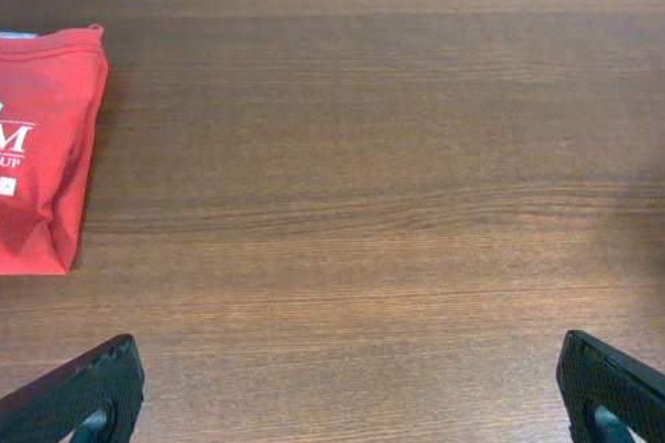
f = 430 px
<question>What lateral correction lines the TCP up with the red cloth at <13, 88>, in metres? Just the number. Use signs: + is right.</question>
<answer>-0.304</answer>
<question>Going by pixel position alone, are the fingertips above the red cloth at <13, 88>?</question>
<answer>no</answer>
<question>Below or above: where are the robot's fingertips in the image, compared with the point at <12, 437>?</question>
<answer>above</answer>
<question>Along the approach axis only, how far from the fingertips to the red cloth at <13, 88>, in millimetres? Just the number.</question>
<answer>317</answer>
